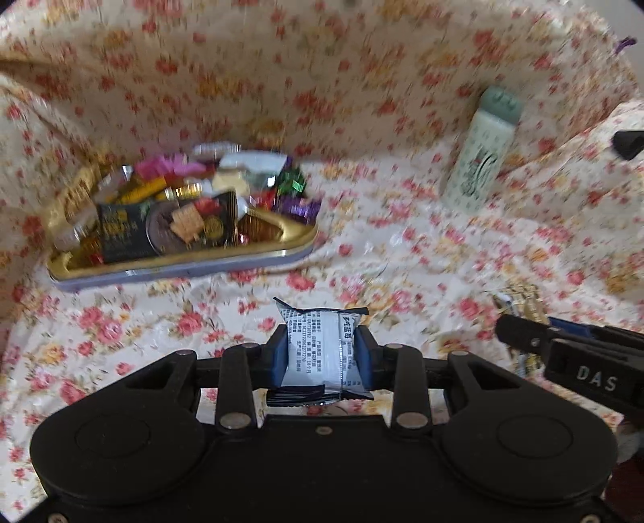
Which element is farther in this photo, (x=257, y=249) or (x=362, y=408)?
(x=257, y=249)

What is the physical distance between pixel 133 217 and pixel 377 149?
1.129 ft

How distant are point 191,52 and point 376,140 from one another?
11.09 inches

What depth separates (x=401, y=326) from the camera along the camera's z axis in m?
0.256

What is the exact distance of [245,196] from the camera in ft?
0.941

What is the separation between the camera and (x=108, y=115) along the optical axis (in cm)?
28.7

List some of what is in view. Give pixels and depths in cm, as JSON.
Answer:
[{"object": "pale green bottle", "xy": [481, 161], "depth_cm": 35.3}, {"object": "dark cracker box", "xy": [161, 227], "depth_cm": 24.1}, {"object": "gold tray", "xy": [278, 246], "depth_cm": 26.8}, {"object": "white snack packet", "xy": [320, 348], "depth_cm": 13.5}]

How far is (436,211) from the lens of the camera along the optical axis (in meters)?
0.388

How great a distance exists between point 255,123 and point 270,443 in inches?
15.17

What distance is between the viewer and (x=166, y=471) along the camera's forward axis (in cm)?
4.0

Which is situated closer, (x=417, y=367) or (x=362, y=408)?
(x=417, y=367)

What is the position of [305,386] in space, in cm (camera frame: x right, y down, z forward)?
(-0.8, 5.4, 12.2)

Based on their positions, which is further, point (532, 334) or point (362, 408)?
point (362, 408)

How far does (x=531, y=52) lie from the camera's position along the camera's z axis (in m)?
0.252

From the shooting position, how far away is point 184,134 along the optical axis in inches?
13.96

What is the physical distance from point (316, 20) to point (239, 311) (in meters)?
0.301

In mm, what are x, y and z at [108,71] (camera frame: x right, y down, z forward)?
(-258, -227, 230)

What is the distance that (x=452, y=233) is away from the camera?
1.132ft
